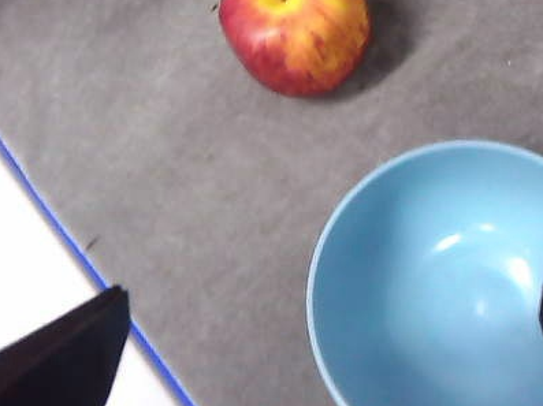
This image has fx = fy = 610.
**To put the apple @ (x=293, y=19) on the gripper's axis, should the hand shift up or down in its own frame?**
up

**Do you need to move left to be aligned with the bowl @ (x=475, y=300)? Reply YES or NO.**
NO

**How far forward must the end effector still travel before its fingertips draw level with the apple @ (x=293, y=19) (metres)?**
0.195

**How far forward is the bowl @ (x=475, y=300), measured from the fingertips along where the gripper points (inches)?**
5.1

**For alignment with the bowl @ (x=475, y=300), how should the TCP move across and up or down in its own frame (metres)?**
right by 0.062, then down by 0.089

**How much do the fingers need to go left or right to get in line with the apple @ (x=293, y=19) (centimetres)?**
left by 2.1

